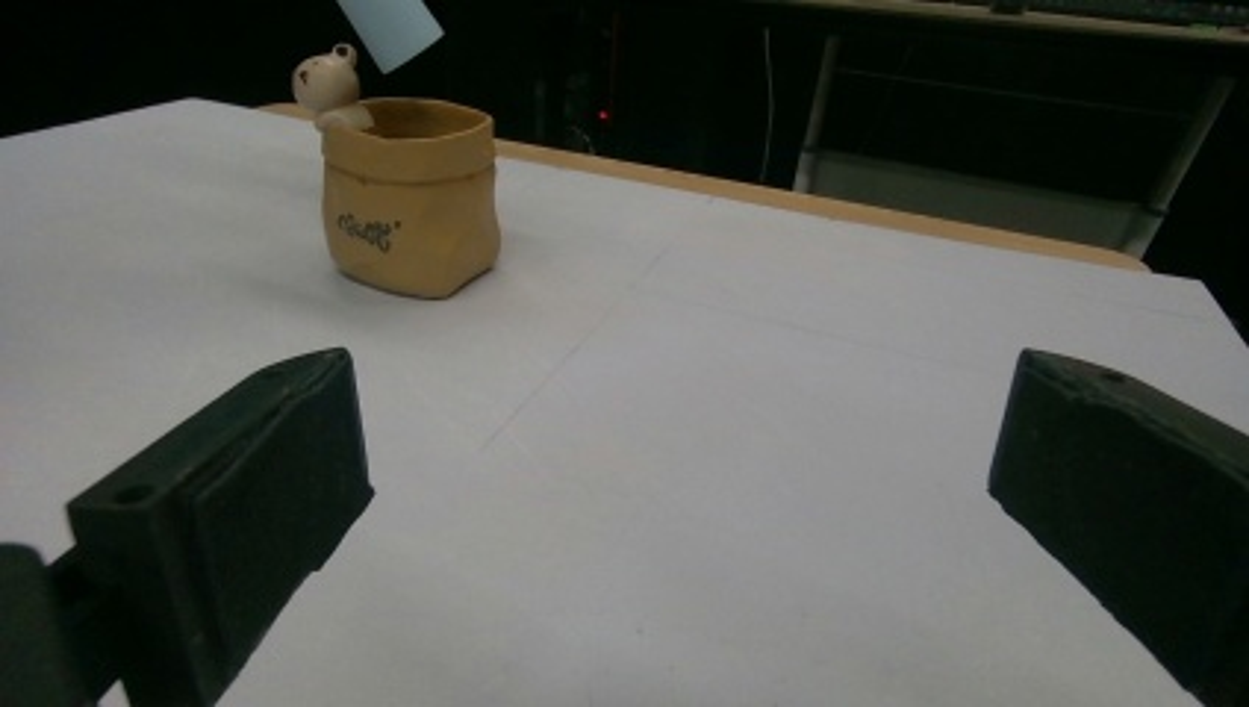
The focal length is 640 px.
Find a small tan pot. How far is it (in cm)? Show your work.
Location: (410, 216)
Edges: (325, 197), (493, 197)
Size in the image = 493 - 325 = 168 px
True size ≈ 7.6 cm
Depth = focal length × true size / size in the image = 640 × 7.6 / 168 = 29.0 cm
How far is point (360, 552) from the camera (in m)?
0.185
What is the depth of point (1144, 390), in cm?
7.7
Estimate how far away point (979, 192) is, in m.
1.517
